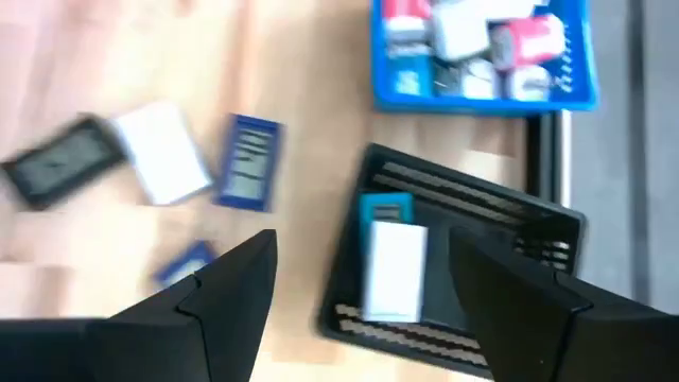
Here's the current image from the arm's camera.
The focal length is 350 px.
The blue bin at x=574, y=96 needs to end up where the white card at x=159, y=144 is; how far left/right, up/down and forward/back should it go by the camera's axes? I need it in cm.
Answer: Left: 27.6 centimetres / down: 3.6 centimetres / back: 1.5 centimetres
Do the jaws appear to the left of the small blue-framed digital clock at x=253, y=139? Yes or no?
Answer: No
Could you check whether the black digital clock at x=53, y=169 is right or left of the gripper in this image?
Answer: Left
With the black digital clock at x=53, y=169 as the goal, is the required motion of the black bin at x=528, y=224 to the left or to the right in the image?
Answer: Left
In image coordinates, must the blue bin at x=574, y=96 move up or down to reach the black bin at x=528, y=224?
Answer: Down
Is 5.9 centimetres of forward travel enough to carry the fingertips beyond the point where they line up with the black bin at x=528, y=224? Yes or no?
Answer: No
